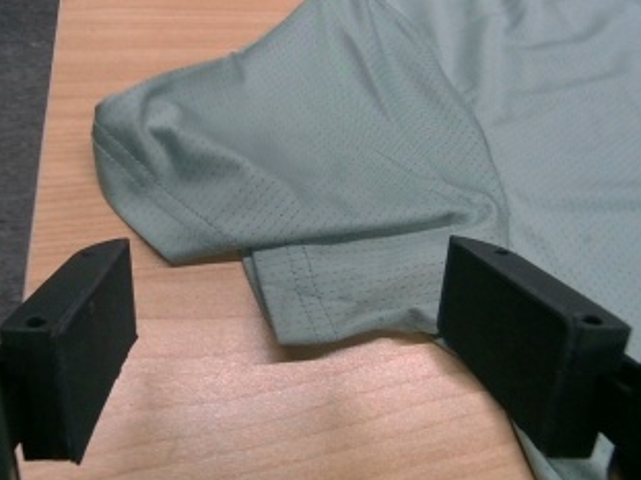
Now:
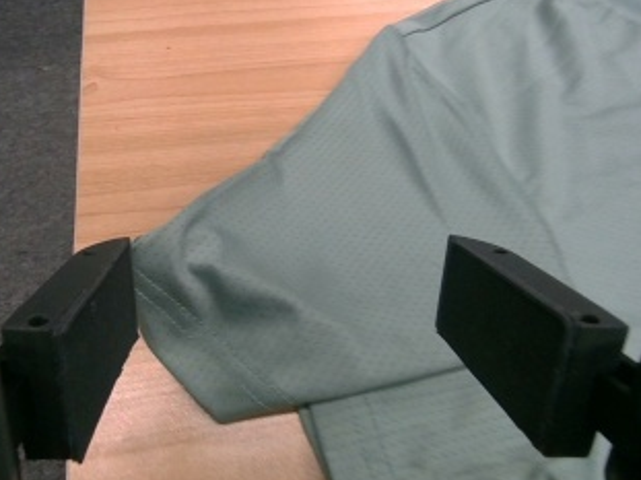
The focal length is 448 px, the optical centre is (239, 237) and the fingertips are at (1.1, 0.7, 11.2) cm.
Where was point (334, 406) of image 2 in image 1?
[274, 252]
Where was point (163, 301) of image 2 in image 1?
[124, 159]
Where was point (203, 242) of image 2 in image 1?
[163, 110]
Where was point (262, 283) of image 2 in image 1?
[215, 145]
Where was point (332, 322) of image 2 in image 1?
[276, 179]
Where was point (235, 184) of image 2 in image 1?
[199, 71]
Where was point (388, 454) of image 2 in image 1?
[319, 290]
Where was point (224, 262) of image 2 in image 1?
[181, 126]
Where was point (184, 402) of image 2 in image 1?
[139, 248]
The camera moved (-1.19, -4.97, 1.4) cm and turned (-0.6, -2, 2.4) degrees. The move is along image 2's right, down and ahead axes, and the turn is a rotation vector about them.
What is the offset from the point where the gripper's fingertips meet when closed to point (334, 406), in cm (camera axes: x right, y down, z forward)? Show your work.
Same point in image 1: (274, 252)
Lens distortion: small
Corrected for the turn = (274, 252) rotated by (0.6, 2, -2.4) degrees = (290, 246)
Parallax in y = 246 - 406 = -160 px
Pixels from centre = 246 - 237 = 9 px
Depth = (focal length * move down - pixels from centre * move ahead) / parallax = (448 * (-4.97) - 9 * 1.4) / (-160) = (-2226.56 - 12.6) / (-160) = -2239.16 / (-160) = 14.0 cm
Right of the camera = (x - centre x) * depth / focal length = (334 - 239) * 14.0 / 448 = 3.0 cm
Down from the camera = (y - centre y) * depth / focal length = (406 - 237) * 14.0 / 448 = 5.3 cm
Offset = (right, down, depth) - fingertips = (3.0, 5.3, 14.0) - (1.1, 0.7, 11.2) = (1.9, 4.6, 2.8) cm
Between the fingers? no
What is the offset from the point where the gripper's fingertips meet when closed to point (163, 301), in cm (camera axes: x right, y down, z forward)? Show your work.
Same point in image 1: (124, 159)
Lens distortion: small
Corrected for the turn = (124, 159) rotated by (0.6, 2, -2.4) degrees = (137, 159)
Parallax in y = 159 - 301 = -142 px
Pixels from centre = 159 - 237 = -78 px
Depth = (focal length * move down - pixels from centre * move ahead) / parallax = (448 * (-4.97) - (-78) * 1.4) / (-142) = (-2226.56 - (-109.2)) / (-142) = -2117.36 / (-142) = 14.9 cm
Right of the camera = (x - centre x) * depth / focal length = (163 - 239) * 14.9 / 448 = -2.5 cm
Down from the camera = (y - centre y) * depth / focal length = (301 - 237) * 14.9 / 448 = 2.1 cm
Offset = (right, down, depth) - fingertips = (-2.5, 2.1, 14.9) - (1.1, 0.7, 11.2) = (-3.6, 1.4, 3.7) cm
Between the fingers? no
